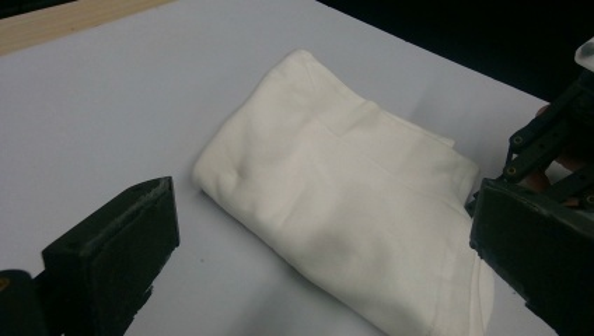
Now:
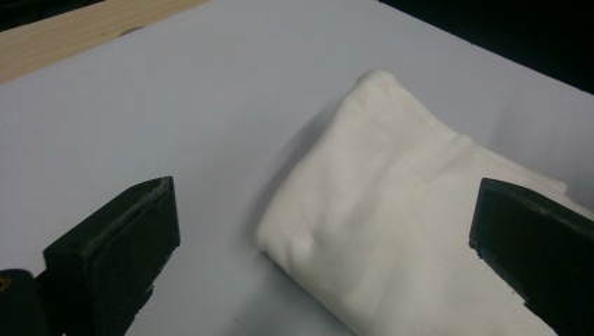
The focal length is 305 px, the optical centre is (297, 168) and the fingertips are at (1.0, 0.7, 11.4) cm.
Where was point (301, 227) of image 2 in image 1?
[228, 165]
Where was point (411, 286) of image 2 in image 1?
[313, 206]
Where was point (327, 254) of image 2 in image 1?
[247, 183]
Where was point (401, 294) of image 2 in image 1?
[304, 212]
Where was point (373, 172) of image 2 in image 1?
[291, 126]
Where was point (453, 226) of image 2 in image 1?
[356, 168]
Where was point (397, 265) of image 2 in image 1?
[304, 192]
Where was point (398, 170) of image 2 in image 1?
[313, 125]
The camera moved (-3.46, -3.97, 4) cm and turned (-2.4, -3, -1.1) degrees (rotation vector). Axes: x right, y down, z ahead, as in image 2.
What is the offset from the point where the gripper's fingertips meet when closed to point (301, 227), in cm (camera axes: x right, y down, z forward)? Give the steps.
Match in image 1: (228, 165)
Lens distortion: small
Without the rotation = (228, 165) rotated by (2.4, 3, 1.1) degrees = (245, 151)
Shift in y = 151 - 227 = -76 px
Pixels from centre = 151 - 168 = -17 px
Depth = (focal length * move down - pixels from centre * move ahead) / shift = (305 * (-3.97) - (-17) * 4) / (-76) = (-1210.85 - (-68)) / (-76) = -1142.85 / (-76) = 15.0 cm
Right of the camera = (x - centre x) * depth / focal length = (301 - 297) * 15.0 / 305 = 0.2 cm
Down from the camera = (y - centre y) * depth / focal length = (227 - 168) * 15.0 / 305 = 2.9 cm
From the fingertips = (right, down, depth) - fingertips = (0.2, 2.9, 15.0) - (1.0, 0.7, 11.4) = (-0.8, 2.2, 3.6) cm
If I closed now, would that point be between the fingertips? no
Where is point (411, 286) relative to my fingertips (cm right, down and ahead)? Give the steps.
Match in image 1: (313, 206)
Lens distortion: small
Without the rotation = (313, 206) rotated by (2.4, 3, 1.1) degrees = (328, 194)
Shift in y = 194 - 286 = -92 px
Pixels from centre = 194 - 168 = 26 px
Depth = (focal length * move down - pixels from centre * move ahead) / shift = (305 * (-3.97) - 26 * 4) / (-92) = (-1210.85 - 104) / (-92) = -1314.85 / (-92) = 14.3 cm
Right of the camera = (x - centre x) * depth / focal length = (411 - 297) * 14.3 / 305 = 5.3 cm
Down from the camera = (y - centre y) * depth / focal length = (286 - 168) * 14.3 / 305 = 5.5 cm
From the fingertips = (right, down, depth) - fingertips = (5.3, 5.5, 14.3) - (1.0, 0.7, 11.4) = (4.3, 4.8, 2.9) cm
If I closed now, would that point be between the fingertips? no
